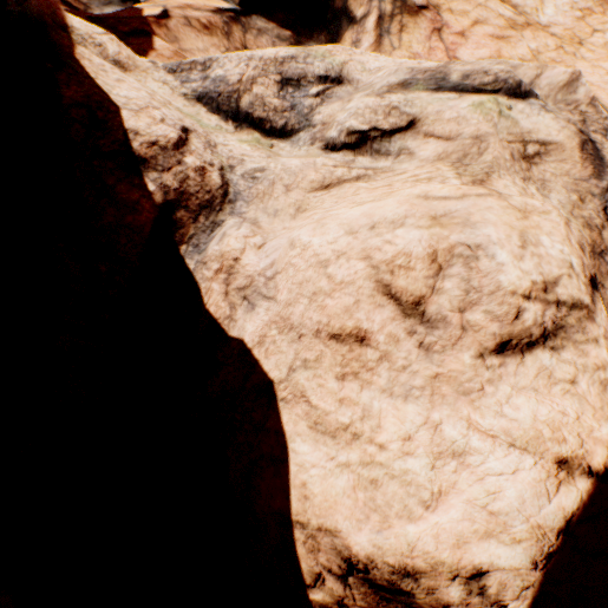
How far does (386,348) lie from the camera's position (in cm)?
262

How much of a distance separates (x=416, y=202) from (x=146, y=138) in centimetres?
300

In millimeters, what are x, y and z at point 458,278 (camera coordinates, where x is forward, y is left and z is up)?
(2440, -1022, 174)

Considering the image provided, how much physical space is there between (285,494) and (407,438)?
1045 mm

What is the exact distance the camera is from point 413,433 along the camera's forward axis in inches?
93.5

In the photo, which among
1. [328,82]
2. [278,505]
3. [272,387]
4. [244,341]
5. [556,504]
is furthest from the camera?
[328,82]

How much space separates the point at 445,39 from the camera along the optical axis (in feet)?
34.1

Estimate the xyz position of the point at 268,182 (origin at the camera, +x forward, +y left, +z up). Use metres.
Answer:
(4.41, 0.41, 1.42)

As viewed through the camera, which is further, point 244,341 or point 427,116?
point 427,116

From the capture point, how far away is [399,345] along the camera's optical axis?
2.58 metres

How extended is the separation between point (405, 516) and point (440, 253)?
1670 mm

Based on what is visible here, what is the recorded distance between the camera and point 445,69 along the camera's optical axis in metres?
4.42

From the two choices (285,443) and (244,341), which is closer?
(285,443)

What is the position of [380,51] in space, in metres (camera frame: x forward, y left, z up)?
(10.34, -2.15, 7.06)

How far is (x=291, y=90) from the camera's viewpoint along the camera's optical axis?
530cm

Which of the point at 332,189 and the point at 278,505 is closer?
the point at 278,505

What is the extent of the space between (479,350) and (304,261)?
157 centimetres

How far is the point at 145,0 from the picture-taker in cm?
1267

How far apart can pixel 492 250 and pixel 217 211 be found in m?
3.04

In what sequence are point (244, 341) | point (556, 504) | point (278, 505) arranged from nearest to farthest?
point (556, 504) → point (278, 505) → point (244, 341)

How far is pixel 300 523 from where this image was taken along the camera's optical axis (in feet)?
8.77

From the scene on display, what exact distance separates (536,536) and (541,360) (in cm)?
94

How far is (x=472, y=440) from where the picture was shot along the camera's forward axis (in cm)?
218
